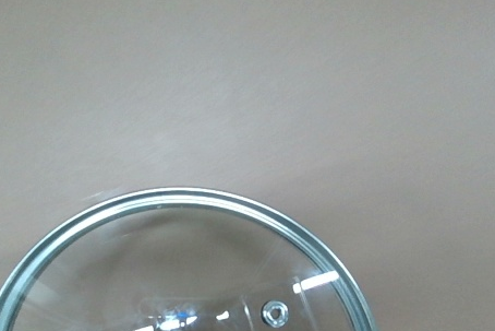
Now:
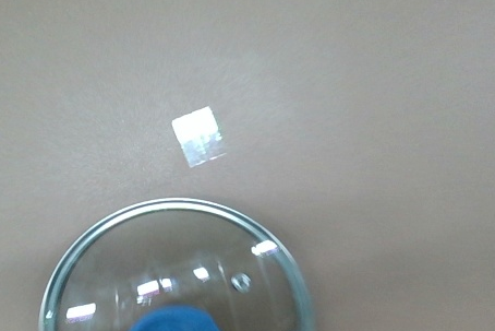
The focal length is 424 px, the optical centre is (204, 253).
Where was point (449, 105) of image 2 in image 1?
[361, 186]
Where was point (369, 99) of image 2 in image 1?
[278, 180]
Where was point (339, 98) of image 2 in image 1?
[248, 179]
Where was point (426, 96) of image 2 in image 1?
[337, 178]
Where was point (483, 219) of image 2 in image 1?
[396, 298]
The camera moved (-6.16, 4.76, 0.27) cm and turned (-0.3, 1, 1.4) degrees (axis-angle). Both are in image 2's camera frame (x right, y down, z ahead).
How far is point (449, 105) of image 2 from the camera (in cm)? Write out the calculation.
Same point in image 1: (361, 186)
Lens distortion: small
Without the rotation = (361, 186) rotated by (0.3, -1, -1.4) degrees = (351, 180)
Parallax in x = 351 - 449 = -98 px
Pixels from centre = 351 - 204 = 147 px
Depth = (focal length * move right - pixels from centre * move ahead) / parallax = (424 * (-6.16) - 147 * 0.27) / (-98) = (-2611.84 - 39.69) / (-98) = -2651.53 / (-98) = 27.1 cm
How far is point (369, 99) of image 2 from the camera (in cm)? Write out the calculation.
Same point in image 1: (278, 180)
Lens distortion: small
Without the rotation = (278, 180) rotated by (0.3, -1, -1.4) degrees = (269, 176)
Parallax in x = 269 - 369 = -100 px
Pixels from centre = 269 - 204 = 65 px
Depth = (focal length * move right - pixels from centre * move ahead) / parallax = (424 * (-6.16) - 65 * 0.27) / (-100) = (-2611.84 - 17.55) / (-100) = -2629.39 / (-100) = 26.3 cm
